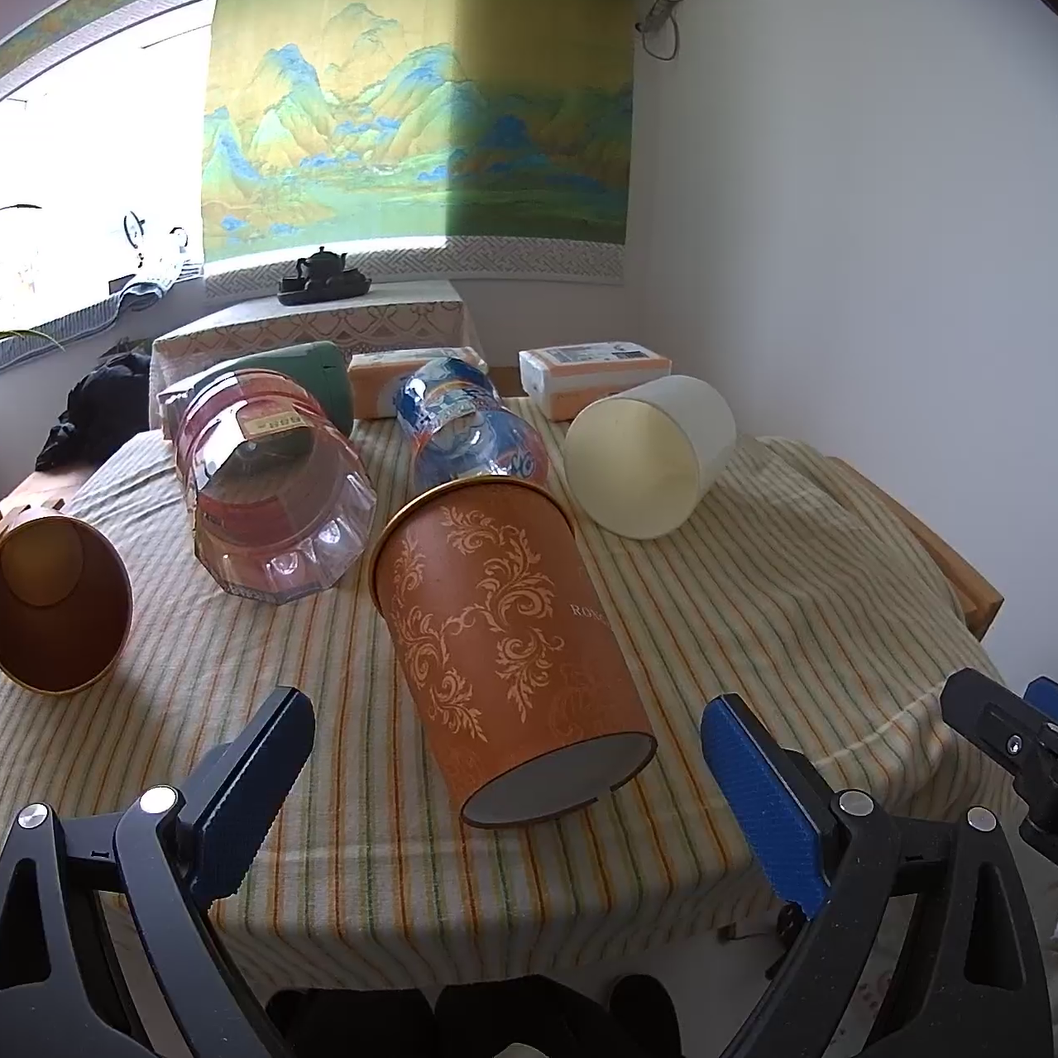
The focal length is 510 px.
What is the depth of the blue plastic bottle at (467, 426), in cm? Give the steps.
Real size ≈ 5.6 cm
Edges: (407, 440), (516, 415)
Apparent size = √((516 - 407)² + (440 - 415)²) = 112 px
Depth = focal length · real size / apparent size = 510 · 5.6 / 112 = 25.5 cm
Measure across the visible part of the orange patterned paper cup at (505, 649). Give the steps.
Real size ≈ 5.5 cm
Edges: (408, 688), (602, 611)
Apparent size = √((602 - 408)² + (688 - 611)²) = 209 px
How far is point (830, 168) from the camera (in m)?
0.659
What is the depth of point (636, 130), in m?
1.279
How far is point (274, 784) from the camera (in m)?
0.084
